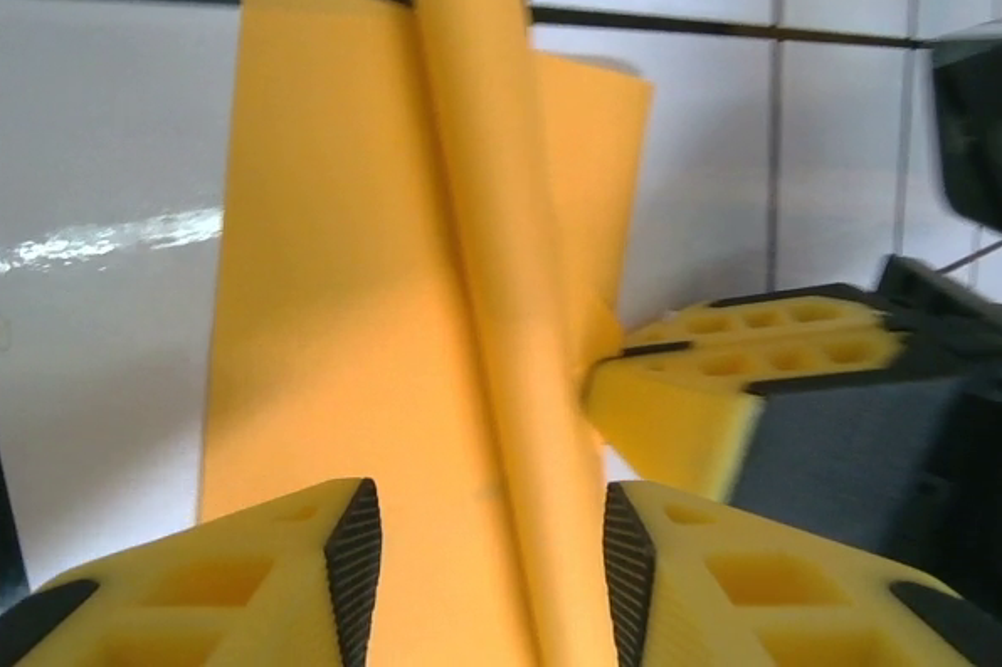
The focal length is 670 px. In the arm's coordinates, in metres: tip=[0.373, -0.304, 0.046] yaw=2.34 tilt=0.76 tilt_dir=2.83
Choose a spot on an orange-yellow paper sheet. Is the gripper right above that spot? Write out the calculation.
Orange-yellow paper sheet: at (363, 355)
Going straight down, the gripper lands at: (361, 433)
Offset right in the image ~ 0.000 m
Offset up in the image ~ 0.015 m
Image right, in the arm's axes = (cos(yaw), sin(yaw)) = (cos(2.34), sin(2.34)) = (-0.696, 0.718)
Image up, in the arm's axes = (-sin(yaw), cos(yaw)) = (-0.718, -0.696)
Move = offset right * image right + offset up * image up = 0.000 * (-0.696, 0.718) + 0.015 * (-0.718, -0.696) = (-0.011, -0.010) m
Target = tip + move = (0.373, -0.304) + (-0.011, -0.010) = (0.362, -0.314) m
Length of the move = sqrt((-0.011)**2 + (-0.010)**2) = 0.015 m
Lined up (within 0.02 m)? 0.015 < 0.02, so yes
